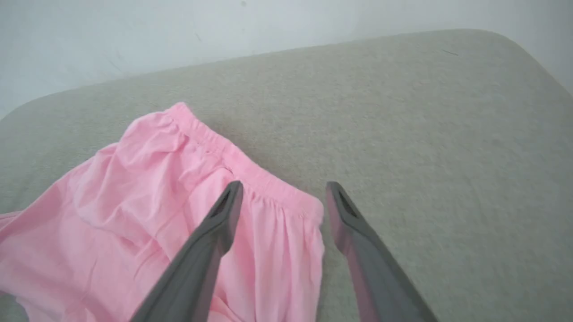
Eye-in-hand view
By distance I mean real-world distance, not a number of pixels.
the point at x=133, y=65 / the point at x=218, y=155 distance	0.556 meters.
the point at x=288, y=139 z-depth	0.239 meters.
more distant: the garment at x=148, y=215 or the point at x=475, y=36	The point at x=475, y=36.
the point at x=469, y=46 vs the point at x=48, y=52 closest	The point at x=469, y=46.
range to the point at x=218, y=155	0.196 meters.
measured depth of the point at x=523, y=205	0.168 meters.
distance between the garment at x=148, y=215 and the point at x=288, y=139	0.146 meters.
